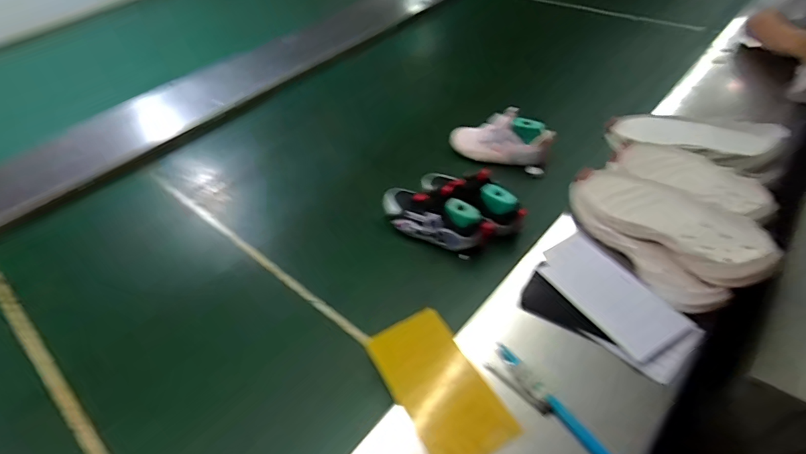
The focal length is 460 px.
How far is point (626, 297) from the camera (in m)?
0.602
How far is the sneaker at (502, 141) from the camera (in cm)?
87.5
